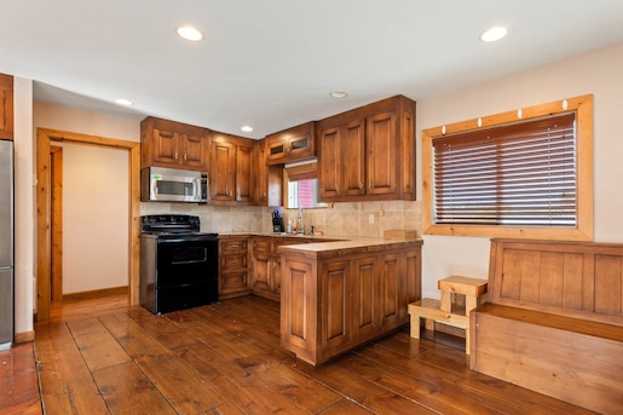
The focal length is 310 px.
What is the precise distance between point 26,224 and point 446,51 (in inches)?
160

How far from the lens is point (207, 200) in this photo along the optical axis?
460 cm

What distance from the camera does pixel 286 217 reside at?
515cm

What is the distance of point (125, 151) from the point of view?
512 centimetres

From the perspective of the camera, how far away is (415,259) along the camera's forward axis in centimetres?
325

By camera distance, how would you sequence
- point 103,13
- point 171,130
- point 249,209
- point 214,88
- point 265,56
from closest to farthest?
1. point 103,13
2. point 265,56
3. point 214,88
4. point 171,130
5. point 249,209

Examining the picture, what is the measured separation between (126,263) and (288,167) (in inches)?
120

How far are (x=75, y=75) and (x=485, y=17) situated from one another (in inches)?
134

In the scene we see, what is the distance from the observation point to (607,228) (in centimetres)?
225

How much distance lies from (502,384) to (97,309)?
4.63m

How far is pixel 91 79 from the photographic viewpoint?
309 centimetres

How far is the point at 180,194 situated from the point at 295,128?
5.94ft

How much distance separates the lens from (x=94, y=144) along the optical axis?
4136 mm

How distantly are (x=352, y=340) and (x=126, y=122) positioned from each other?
3988 millimetres

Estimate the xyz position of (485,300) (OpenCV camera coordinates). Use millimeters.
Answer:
(1613, 863, 2716)

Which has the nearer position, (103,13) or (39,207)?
(103,13)

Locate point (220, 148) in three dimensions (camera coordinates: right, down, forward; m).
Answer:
(-1.36, -0.88, 4.86)

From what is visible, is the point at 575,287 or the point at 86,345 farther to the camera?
the point at 86,345

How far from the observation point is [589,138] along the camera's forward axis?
2.35 metres

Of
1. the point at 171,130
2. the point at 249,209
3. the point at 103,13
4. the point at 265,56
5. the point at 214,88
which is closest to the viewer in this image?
the point at 103,13

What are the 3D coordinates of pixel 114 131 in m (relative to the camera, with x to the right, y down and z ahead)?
(-2.53, -0.97, 4.22)

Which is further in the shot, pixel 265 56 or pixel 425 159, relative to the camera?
pixel 425 159

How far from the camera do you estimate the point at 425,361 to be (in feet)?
7.99
